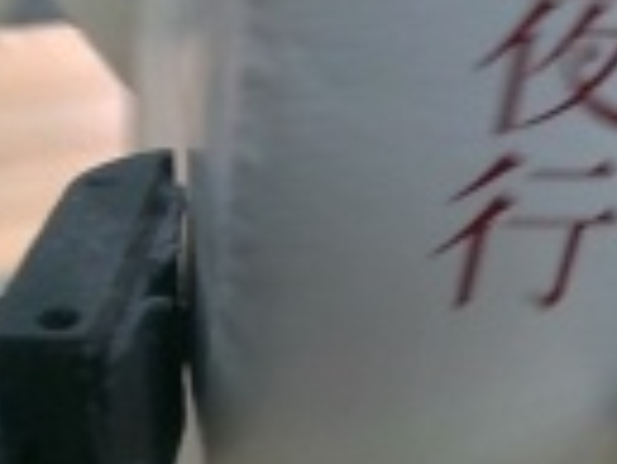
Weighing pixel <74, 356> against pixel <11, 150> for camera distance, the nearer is pixel <74, 356>.
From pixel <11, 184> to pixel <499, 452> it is 0.274 meters.
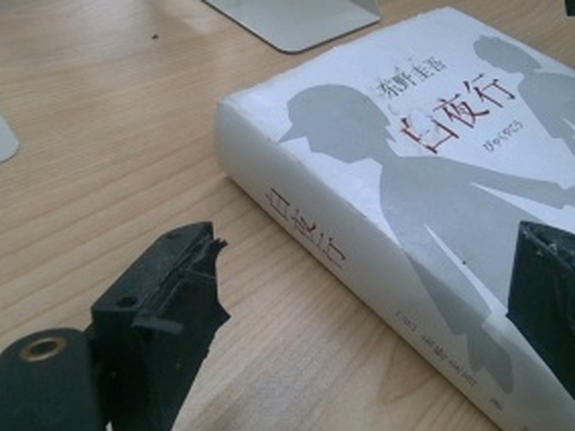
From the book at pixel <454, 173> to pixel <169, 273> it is 0.105 meters.
